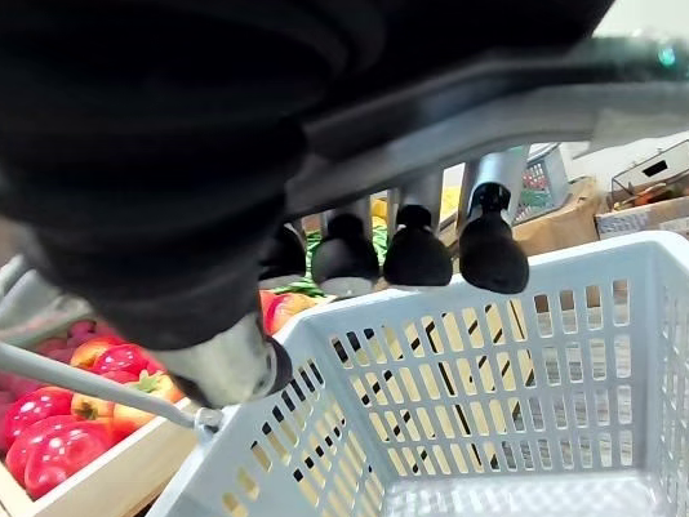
**Question:** Please compute the straight-line distance between point x=665, y=437 and point x=178, y=259. Give it in meters. Round it. Tell me briefly.
**Answer:** Around 0.34 m, point to point.

**Question:** Please compute the straight-line distance between point x=555, y=438 and point x=250, y=297. Give it in meters. Round it. Tell me briefly.
**Answer:** Around 0.33 m, point to point.

**Question:** Please compute the straight-line distance between point x=63, y=437 and point x=586, y=415. Give it in meters. Round it. Tell me briefly.
**Answer:** Around 0.49 m, point to point.

**Question:** Determine whether point x=586, y=415 is located at a distance greater than 0.12 m from the camera. (yes/no)
**Answer:** yes

**Question:** Who is nearer to the camera, point x=178, y=259 or point x=381, y=324? Answer in a sentence.
**Answer:** Point x=178, y=259 is closest.

**Question:** Say the depth of point x=555, y=438. Give it in meters. Round it. Answer in a sentence.
**Answer:** It's roughly 0.30 m from the lens.

**Question:** I need to know: is point x=250, y=297 over 0.2 m from the camera? (yes/no)
**Answer:** no

